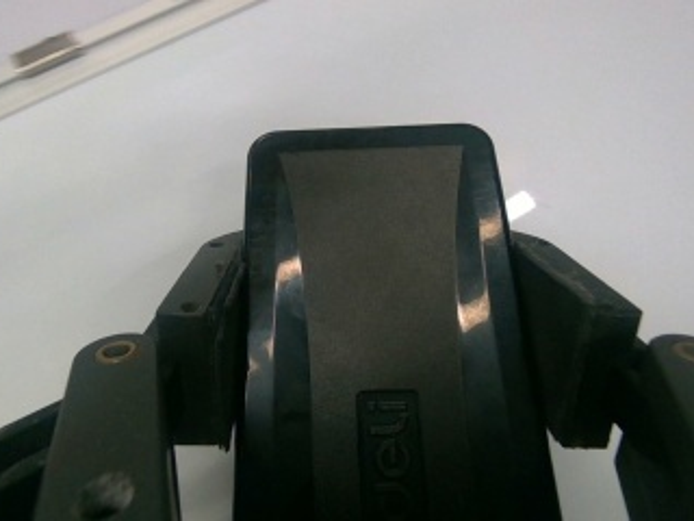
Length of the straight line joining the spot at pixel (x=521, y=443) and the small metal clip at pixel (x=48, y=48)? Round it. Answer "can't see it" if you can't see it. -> approximately 16 cm
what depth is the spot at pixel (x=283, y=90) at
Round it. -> approximately 14 cm
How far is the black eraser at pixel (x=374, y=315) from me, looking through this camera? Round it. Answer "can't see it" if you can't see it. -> approximately 8 cm
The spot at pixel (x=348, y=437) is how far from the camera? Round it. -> approximately 7 cm
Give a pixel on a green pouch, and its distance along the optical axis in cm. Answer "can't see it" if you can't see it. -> can't see it
